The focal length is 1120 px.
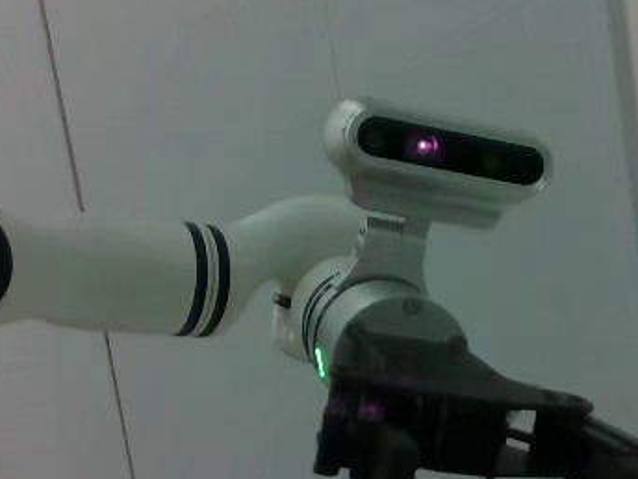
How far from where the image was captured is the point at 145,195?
4.910 feet

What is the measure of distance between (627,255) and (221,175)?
53.6cm

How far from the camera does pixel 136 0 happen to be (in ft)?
4.838

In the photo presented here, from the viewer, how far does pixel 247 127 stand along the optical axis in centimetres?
147.3

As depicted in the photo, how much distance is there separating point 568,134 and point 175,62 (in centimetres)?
51.0

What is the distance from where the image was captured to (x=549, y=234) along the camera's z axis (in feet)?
4.702

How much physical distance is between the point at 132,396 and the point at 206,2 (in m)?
0.522

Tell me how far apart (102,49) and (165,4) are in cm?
9.9

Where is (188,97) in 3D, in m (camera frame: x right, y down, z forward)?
(-0.166, -0.181, 1.479)

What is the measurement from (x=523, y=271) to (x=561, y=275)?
48mm

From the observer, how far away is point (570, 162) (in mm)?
1422

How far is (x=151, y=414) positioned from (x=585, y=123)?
2.256ft

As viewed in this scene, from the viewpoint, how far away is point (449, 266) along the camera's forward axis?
1.453 meters

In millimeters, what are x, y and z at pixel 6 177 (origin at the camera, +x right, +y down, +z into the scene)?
(-402, -79, 1513)

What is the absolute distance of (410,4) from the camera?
143.0 cm

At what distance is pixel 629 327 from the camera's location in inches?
56.25

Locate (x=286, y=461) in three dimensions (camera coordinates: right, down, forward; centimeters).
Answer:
(-4.4, 29.8, 150.3)

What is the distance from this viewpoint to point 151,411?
1518 mm
